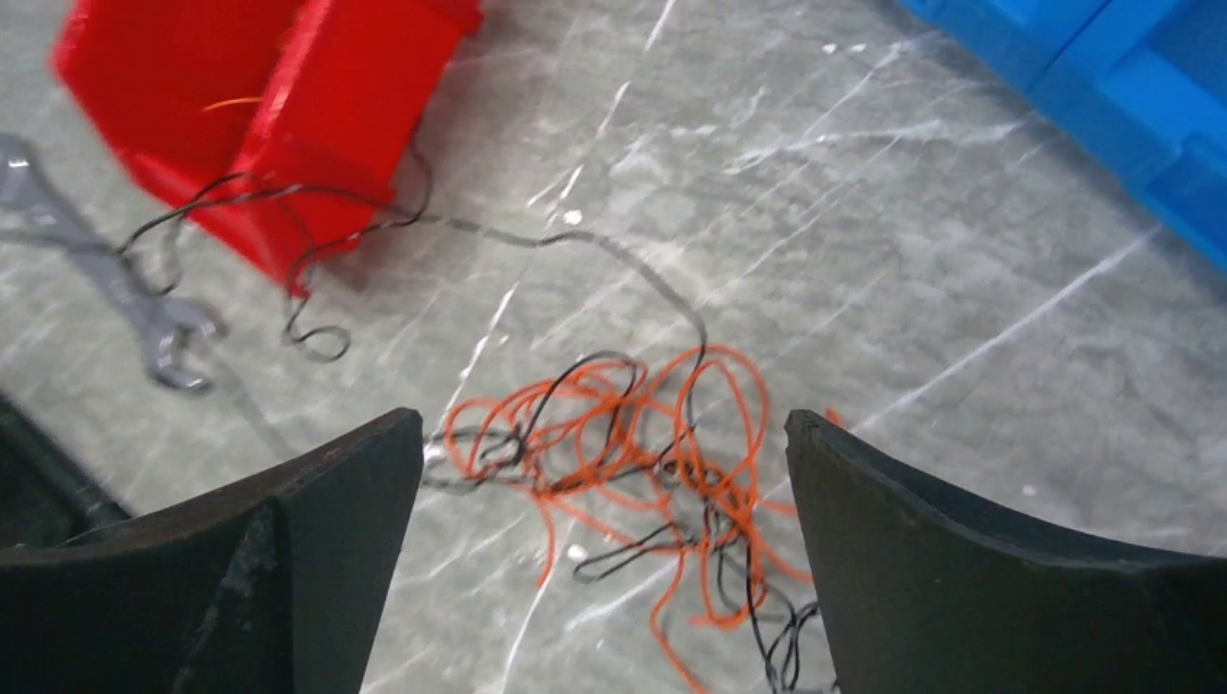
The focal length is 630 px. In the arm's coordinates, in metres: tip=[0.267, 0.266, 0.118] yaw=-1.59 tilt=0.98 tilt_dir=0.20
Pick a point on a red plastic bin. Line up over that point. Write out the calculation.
Red plastic bin: pixel (326, 65)
Going straight down, the gripper lands at: (694, 410)
Error right in the picture ≈ -0.121 m
Error up in the picture ≈ 0.127 m
Picture right, in the arm's axes = (cos(yaw), sin(yaw)) = (cos(-1.59), sin(-1.59)) = (-0.019, -1.000)
Picture up, in the arm's axes = (-sin(yaw), cos(yaw)) = (1.000, -0.019)
Move = error right · picture right + error up · picture up = -0.121 · (-0.019, -1.000) + 0.127 · (1.000, -0.019) = (0.129, 0.119) m
New position = tip + move = (0.267, 0.266) + (0.129, 0.119) = (0.396, 0.385) m
Length of the move = √(0.129² + 0.119²) = 0.176 m
Lined up before the move (within 0.02 m)? 0.176 ≥ 0.02, so no
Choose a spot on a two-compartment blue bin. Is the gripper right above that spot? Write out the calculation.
Two-compartment blue bin: pixel (1113, 64)
Going straight down, the gripper lands at: (694, 410)
Error right in the picture ≈ 0.127 m
Error up in the picture ≈ 0.095 m
Picture right, in the arm's axes = (cos(yaw), sin(yaw)) = (cos(-1.59), sin(-1.59)) = (-0.019, -1.000)
Picture up, in the arm's axes = (-sin(yaw), cos(yaw)) = (1.000, -0.019)
Move = error right · picture right + error up · picture up = 0.127 · (-0.019, -1.000) + 0.095 · (1.000, -0.019) = (0.093, -0.129) m
New position = tip + move = (0.267, 0.266) + (0.093, -0.129) = (0.360, 0.137) m
Length of the move = √(0.093² + (-0.129)²) = 0.159 m
Lined up (within 0.02 m)? 0.159 ≥ 0.02, so no
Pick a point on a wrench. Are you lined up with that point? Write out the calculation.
Wrench: pixel (168, 318)
Going straight down, the gripper lands at: (694, 410)
Error right in the picture ≈ -0.280 m
Error up in the picture ≈ 0.046 m
Picture right, in the arm's axes = (cos(yaw), sin(yaw)) = (cos(-1.59), sin(-1.59)) = (-0.019, -1.000)
Picture up, in the arm's axes = (-sin(yaw), cos(yaw)) = (1.000, -0.019)
Move = error right · picture right + error up · picture up = -0.280 · (-0.019, -1.000) + 0.046 · (1.000, -0.019) = (0.051, 0.279) m
New position = tip + move = (0.267, 0.266) + (0.051, 0.279) = (0.318, 0.545) m
Length of the move = √(0.051² + 0.279²) = 0.284 m
Lined up (within 0.02 m)? 0.284 ≥ 0.02, so no
